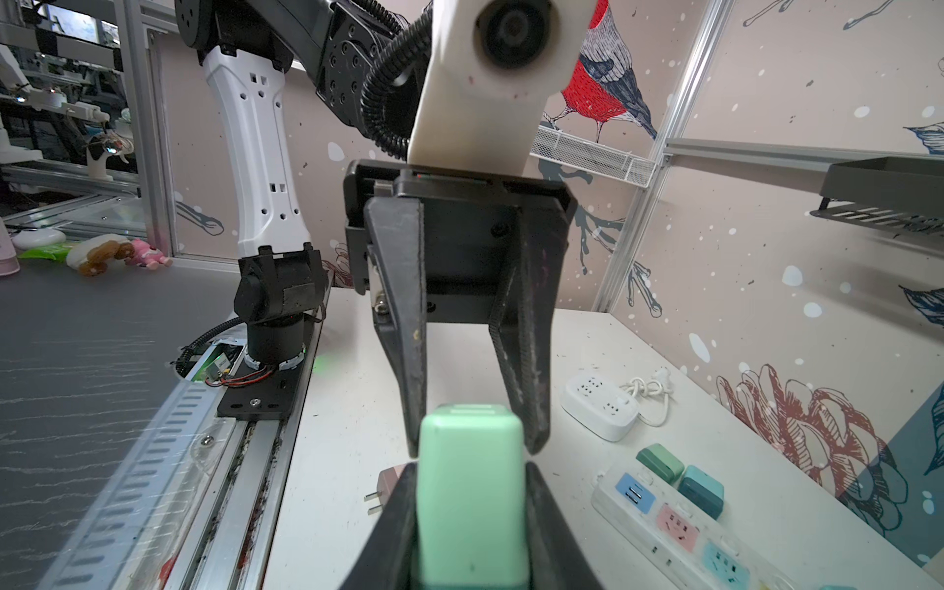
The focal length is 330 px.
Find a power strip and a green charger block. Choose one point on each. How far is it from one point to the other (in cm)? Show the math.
Power strip: pixel (601, 406), depth ≈ 47.4 cm
Green charger block: pixel (470, 468), depth ≈ 7.6 cm
Gap in the image plane ≈ 22.1 cm
Depth gap = 47.4 − 7.6 = 39.8 cm
Straight-line distance = √(gap in the image plane² + depth gap²) = √(22.1² + 39.8²) = 45.5 cm
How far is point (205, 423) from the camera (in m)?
0.341
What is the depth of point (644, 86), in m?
0.758
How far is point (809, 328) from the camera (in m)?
0.549
